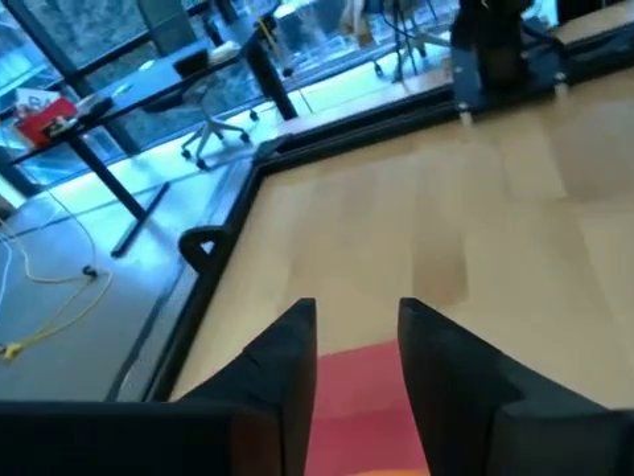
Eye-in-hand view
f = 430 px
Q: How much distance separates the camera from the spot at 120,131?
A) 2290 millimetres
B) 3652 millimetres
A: B
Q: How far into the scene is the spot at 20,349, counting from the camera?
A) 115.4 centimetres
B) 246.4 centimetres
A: B
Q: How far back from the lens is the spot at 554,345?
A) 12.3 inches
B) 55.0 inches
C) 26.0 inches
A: A
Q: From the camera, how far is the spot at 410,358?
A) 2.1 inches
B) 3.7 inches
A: B
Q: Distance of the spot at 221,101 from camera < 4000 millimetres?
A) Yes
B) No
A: A
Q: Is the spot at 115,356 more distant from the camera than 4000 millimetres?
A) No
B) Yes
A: A
